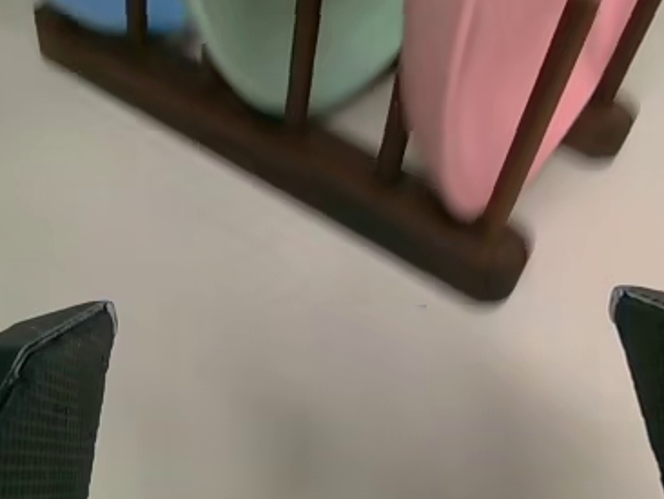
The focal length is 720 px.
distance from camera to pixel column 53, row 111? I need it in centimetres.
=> 26.3 centimetres.
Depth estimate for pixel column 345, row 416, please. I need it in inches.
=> 7.3 inches.
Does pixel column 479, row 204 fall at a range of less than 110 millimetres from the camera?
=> No.
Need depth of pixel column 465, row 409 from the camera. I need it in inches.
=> 7.5 inches.
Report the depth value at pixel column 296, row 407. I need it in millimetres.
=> 187 millimetres.
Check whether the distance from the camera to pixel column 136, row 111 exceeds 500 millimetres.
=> No.
